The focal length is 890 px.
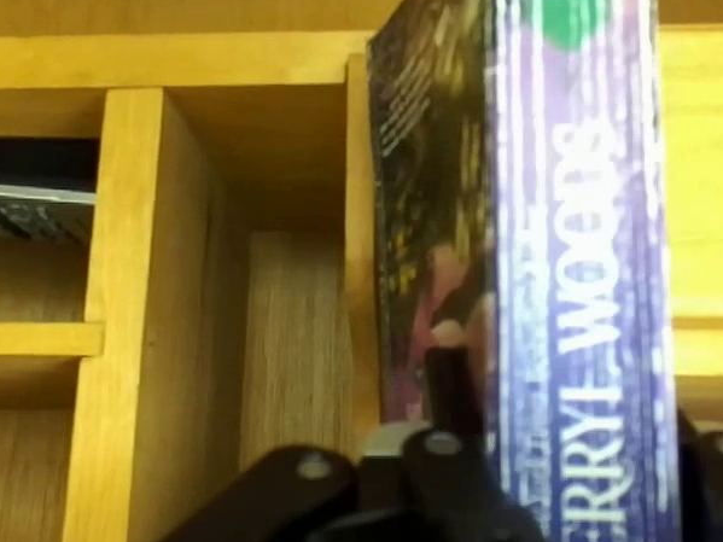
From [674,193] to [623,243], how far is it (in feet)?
0.338

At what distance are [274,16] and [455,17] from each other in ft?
0.947

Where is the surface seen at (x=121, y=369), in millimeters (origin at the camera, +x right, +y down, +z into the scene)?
(-67, 28, 246)

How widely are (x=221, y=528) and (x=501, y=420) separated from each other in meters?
0.046

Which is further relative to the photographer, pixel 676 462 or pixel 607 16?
pixel 607 16

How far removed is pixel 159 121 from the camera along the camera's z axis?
10.52 inches

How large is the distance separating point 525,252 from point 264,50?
0.158 metres

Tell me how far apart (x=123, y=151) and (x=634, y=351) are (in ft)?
0.588

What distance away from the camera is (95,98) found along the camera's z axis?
0.908ft

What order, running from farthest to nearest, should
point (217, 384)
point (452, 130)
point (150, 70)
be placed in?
point (217, 384)
point (150, 70)
point (452, 130)

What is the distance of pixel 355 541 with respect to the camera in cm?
11.5

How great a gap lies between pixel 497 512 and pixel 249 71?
19.5 cm

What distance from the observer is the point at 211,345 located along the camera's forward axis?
327mm

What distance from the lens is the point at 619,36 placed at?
0.466 feet

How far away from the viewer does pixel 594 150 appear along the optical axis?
5.46 inches

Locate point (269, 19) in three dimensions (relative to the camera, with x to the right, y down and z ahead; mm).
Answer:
(-44, -121, 433)

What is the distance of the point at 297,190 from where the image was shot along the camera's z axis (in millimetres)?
347

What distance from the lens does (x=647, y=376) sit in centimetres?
13.2

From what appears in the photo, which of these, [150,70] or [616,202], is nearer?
[616,202]

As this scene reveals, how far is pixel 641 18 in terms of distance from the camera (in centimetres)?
14.3

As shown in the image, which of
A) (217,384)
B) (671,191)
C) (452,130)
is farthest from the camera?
(217,384)

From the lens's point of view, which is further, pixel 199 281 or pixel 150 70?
pixel 199 281

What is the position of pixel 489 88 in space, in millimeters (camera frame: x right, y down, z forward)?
(20, -29, 141)
